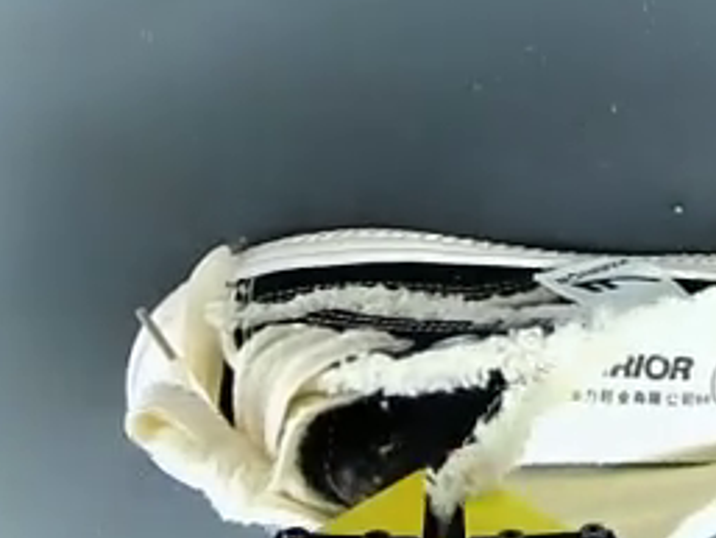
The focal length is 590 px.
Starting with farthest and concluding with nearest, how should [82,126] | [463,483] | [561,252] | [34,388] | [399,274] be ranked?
1. [34,388]
2. [82,126]
3. [561,252]
4. [399,274]
5. [463,483]

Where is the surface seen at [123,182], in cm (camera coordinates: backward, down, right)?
(-25.2, -3.8, -10.8)

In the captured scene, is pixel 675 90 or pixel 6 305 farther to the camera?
pixel 6 305

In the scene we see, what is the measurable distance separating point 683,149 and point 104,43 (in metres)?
0.257

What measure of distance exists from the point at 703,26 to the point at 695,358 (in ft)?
0.386

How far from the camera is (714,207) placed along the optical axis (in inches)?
6.95

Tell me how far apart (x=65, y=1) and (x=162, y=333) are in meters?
0.197

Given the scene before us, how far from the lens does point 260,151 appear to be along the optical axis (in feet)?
0.750

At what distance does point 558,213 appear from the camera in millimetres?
195

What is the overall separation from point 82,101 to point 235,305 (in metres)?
0.154

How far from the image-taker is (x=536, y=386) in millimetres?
96

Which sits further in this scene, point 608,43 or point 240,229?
point 240,229

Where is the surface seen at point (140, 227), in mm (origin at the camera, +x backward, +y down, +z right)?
(-251, -18, -98)

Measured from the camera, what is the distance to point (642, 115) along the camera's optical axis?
0.182 m

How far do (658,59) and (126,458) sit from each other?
29.2cm

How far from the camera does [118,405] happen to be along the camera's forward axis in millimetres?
267

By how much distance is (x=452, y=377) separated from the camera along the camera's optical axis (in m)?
0.106

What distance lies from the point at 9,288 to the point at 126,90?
0.131 m

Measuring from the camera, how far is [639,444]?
0.170 metres

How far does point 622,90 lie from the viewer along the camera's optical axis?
0.183m

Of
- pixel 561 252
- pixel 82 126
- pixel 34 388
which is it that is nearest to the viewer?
pixel 561 252

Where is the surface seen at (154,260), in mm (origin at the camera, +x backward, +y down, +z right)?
(-250, -4, -90)

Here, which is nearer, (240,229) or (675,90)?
(675,90)
